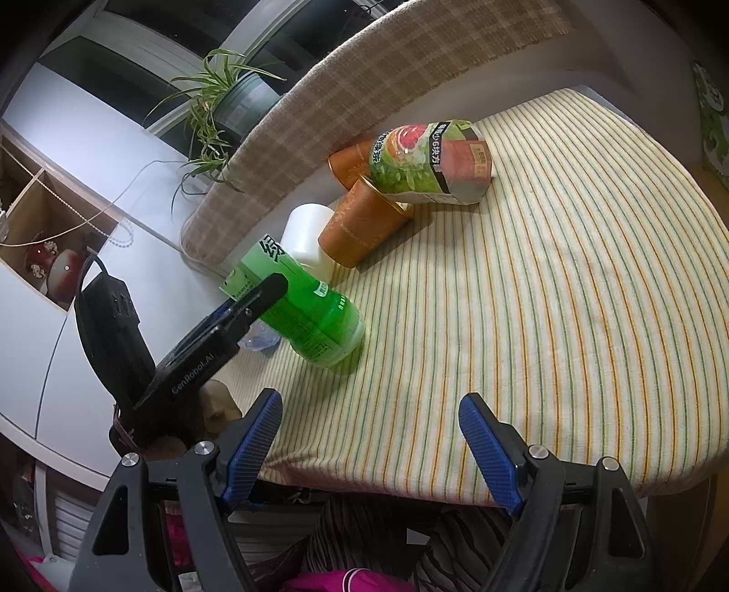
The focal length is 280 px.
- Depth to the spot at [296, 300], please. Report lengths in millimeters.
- That's 202 millimeters.
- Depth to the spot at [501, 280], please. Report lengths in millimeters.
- That's 184 millimeters.
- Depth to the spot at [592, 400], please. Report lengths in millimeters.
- That's 109 millimeters.
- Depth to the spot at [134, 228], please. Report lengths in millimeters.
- That's 539 millimeters.
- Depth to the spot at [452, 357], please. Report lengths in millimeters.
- That's 186 millimeters.
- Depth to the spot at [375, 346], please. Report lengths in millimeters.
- That's 240 millimeters.
